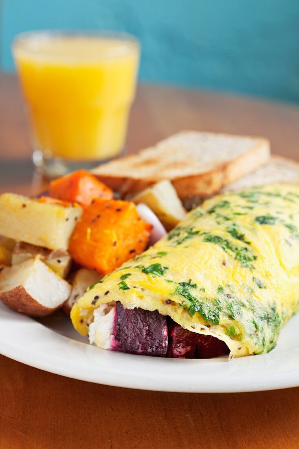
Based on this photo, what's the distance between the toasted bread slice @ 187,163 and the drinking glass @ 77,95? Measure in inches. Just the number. 3.3
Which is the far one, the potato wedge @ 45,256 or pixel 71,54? pixel 71,54
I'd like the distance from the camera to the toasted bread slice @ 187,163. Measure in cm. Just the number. 52.0
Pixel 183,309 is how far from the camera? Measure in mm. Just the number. 321
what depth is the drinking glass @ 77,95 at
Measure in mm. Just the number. 528
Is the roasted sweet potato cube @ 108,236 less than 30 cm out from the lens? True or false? false
